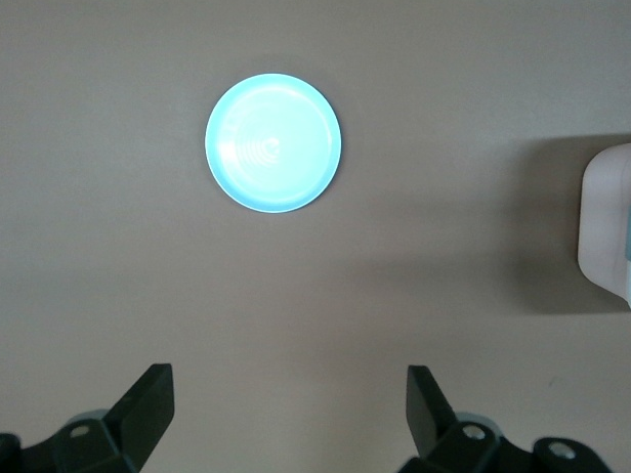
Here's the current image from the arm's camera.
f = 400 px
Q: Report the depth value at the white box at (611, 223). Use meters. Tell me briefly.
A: Along the camera's viewing axis, the white box at (611, 223) is 0.476 m out.
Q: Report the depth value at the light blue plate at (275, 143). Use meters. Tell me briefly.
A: Along the camera's viewing axis, the light blue plate at (275, 143) is 0.554 m out.
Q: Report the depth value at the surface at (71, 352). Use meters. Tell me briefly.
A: Along the camera's viewing axis, the surface at (71, 352) is 0.614 m out.
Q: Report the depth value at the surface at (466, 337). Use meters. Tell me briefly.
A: Along the camera's viewing axis, the surface at (466, 337) is 0.595 m out.
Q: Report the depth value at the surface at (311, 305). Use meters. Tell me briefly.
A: Along the camera's viewing axis, the surface at (311, 305) is 0.593 m out.
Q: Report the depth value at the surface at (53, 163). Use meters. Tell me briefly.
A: Along the camera's viewing axis, the surface at (53, 163) is 0.569 m out.
